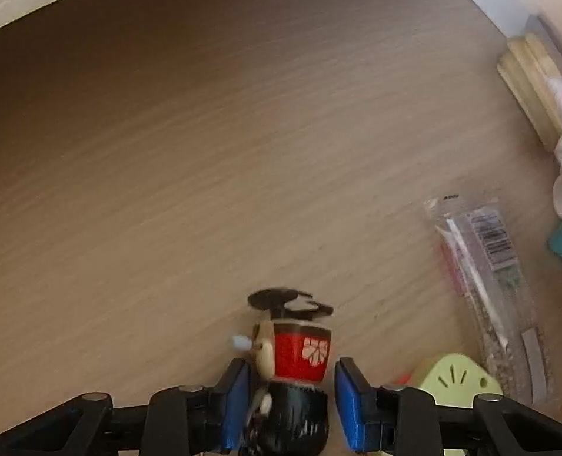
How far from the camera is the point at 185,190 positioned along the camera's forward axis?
0.576 feet

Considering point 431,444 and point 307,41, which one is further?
point 307,41

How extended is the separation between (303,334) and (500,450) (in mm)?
76

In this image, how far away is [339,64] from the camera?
8.22 inches

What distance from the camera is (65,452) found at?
0.209ft

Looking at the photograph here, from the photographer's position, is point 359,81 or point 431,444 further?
point 359,81

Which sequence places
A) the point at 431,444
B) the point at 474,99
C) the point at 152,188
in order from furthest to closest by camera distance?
the point at 474,99
the point at 152,188
the point at 431,444

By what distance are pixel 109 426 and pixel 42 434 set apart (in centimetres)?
1.6

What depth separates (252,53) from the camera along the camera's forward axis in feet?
0.666

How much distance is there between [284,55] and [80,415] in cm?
18.3

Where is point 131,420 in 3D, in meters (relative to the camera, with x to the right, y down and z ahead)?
(-0.033, 0.042, 0.085)

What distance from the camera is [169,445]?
0.071 metres

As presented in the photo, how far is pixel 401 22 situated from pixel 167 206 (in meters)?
0.169

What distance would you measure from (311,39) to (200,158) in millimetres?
90

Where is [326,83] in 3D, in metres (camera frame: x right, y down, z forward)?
(0.022, -0.070, 0.203)

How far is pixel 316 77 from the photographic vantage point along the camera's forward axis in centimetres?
20.3

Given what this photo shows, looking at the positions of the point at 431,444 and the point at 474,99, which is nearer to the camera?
the point at 431,444

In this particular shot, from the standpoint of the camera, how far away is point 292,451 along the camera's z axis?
11.9cm

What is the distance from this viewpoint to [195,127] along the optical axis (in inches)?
7.32

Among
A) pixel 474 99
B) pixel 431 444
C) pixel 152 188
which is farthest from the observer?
pixel 474 99

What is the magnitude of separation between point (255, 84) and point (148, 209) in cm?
7.7

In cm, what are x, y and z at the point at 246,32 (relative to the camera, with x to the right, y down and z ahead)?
(-1.8, -10.1, 20.7)

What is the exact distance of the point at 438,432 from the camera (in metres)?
0.075
